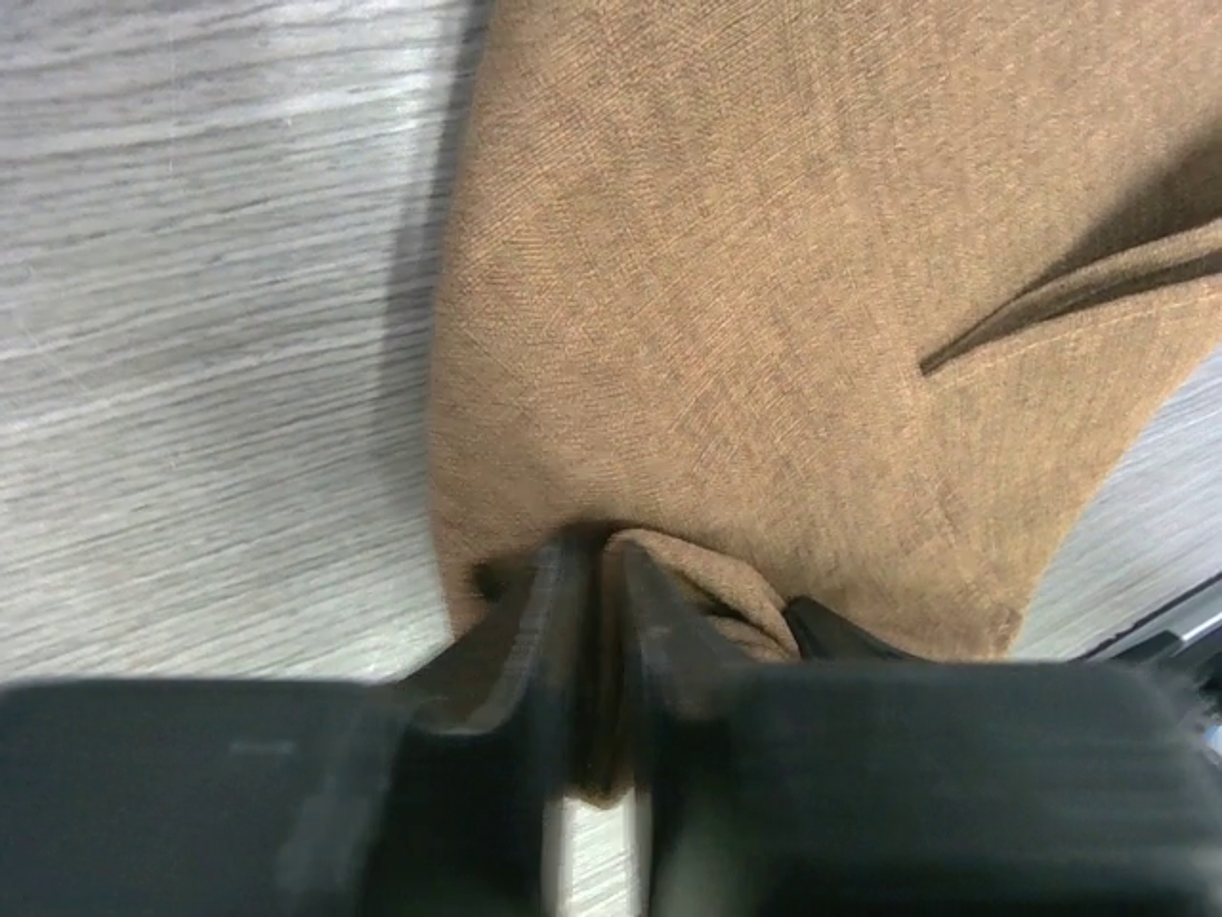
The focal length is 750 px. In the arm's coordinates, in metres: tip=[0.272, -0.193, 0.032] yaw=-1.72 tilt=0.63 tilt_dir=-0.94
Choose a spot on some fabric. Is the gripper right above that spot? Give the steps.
Fabric: at (825, 287)
Going straight down, the gripper lands at: (561, 517)
Offset right in the picture ≈ 0.069 m
Offset up in the picture ≈ 0.043 m
Picture right, in the arm's axes = (cos(yaw), sin(yaw)) = (cos(-1.72), sin(-1.72)) = (-0.149, -0.989)
Picture up, in the arm's axes = (-sin(yaw), cos(yaw)) = (0.989, -0.149)
Move = offset right × picture right + offset up × picture up = 0.069 × (-0.149, -0.989) + 0.043 × (0.989, -0.149) = (0.032, -0.075) m
New position = tip + move = (0.272, -0.193) + (0.032, -0.075) = (0.304, -0.268) m
Length of the move = √(0.032² + (-0.075)²) = 0.082 m
Lined up (within 0.02 m)? 0.082 ≥ 0.02, so no
